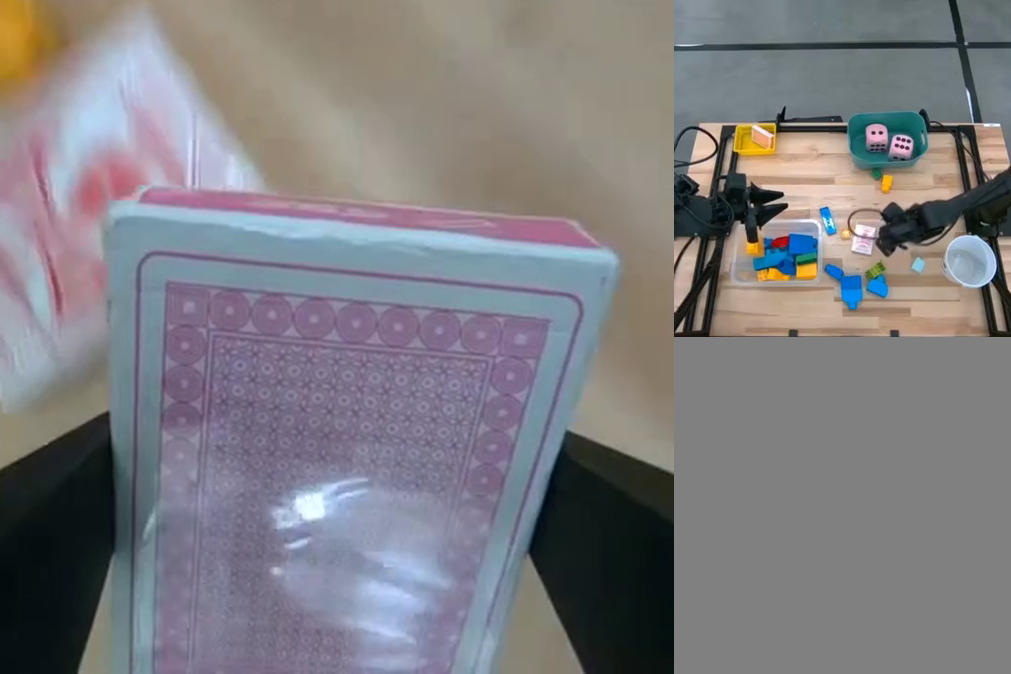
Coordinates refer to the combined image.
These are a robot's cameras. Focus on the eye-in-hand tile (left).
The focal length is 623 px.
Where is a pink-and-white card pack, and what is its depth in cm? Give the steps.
Pixel: (357, 464)
Edges: (111, 431), (564, 431)
Size in the image = 564 - 111 = 453 px
Actual size ≈ 6.3 cm
Depth = focal length · actual size / size in the image = 623 · 6.3 / 453 = 8.7 cm
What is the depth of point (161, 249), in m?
0.079
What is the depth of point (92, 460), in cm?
8.6
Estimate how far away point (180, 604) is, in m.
0.099
